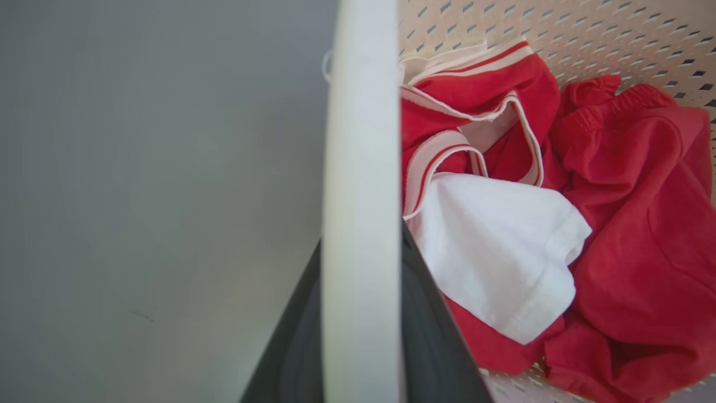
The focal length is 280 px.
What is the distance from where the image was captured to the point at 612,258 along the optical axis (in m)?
0.140

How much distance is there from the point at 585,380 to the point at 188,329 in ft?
0.771

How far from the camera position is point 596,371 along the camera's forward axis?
12.8cm

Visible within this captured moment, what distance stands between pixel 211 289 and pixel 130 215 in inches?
2.86

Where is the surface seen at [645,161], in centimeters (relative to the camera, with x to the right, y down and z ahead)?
(15.9, -1.7, 14.2)

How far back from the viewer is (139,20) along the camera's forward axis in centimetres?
17.7

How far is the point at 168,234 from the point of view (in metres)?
0.181

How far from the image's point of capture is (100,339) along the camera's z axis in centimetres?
17.0

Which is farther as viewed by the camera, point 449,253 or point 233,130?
point 233,130

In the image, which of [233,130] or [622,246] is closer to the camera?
[622,246]

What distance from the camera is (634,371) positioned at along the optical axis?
12.1 centimetres

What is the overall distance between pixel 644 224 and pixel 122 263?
313 mm

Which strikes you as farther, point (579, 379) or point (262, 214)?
point (262, 214)

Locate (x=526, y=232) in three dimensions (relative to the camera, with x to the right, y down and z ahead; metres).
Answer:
(0.082, 0.019, 0.129)

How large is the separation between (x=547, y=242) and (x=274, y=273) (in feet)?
0.554

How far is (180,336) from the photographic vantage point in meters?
0.181

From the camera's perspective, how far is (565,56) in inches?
5.98

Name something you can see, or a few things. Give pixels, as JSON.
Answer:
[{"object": "laundry basket", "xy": [630, 45]}]
